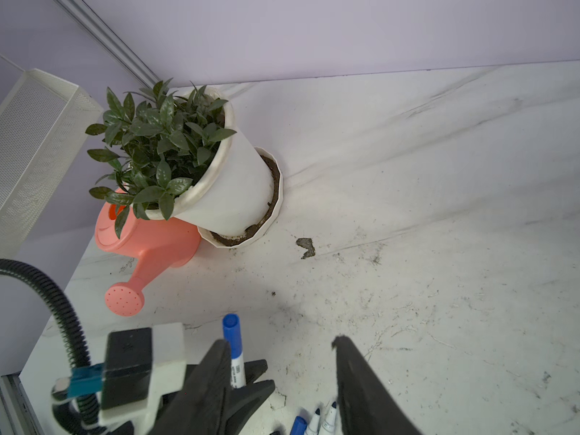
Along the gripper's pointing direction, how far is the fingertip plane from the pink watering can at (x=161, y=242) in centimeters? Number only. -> 23.5
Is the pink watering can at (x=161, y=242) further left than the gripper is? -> Yes.
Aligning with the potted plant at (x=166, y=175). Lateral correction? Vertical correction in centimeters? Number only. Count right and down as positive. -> -10.8, -1.4
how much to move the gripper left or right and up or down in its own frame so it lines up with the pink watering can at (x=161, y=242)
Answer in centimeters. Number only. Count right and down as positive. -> -17.3, 10.6
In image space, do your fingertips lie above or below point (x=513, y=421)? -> Above.
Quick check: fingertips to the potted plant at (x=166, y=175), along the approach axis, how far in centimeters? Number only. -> 15.6
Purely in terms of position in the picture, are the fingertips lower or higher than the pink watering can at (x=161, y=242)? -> Lower.
